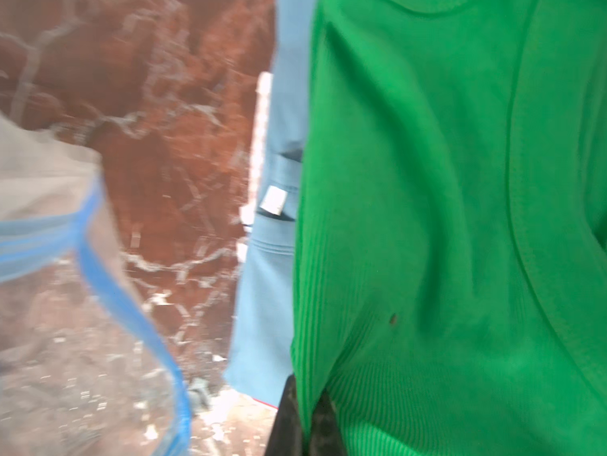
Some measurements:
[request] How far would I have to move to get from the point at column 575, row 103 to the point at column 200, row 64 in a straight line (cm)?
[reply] Approximately 25.6 cm
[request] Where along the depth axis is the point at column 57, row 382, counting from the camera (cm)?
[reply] Approximately 26.2 cm
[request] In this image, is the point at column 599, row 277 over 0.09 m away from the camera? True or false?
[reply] True
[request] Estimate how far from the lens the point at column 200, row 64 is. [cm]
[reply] Approximately 23.7 cm
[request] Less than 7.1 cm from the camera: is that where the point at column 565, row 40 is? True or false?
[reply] False
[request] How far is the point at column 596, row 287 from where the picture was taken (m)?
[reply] Approximately 0.125 m
